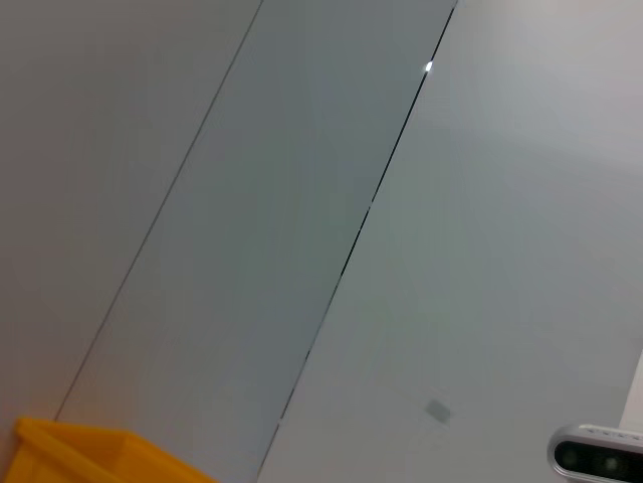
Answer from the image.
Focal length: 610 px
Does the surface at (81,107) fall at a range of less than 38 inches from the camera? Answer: yes
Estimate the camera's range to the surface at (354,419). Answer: about 32.6 inches
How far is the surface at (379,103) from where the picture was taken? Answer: about 33.4 inches
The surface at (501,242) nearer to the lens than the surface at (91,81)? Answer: no
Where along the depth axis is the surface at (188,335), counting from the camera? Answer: about 24.7 inches
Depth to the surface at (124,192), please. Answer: about 19.7 inches
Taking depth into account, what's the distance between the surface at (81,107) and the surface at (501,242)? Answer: about 23.0 inches
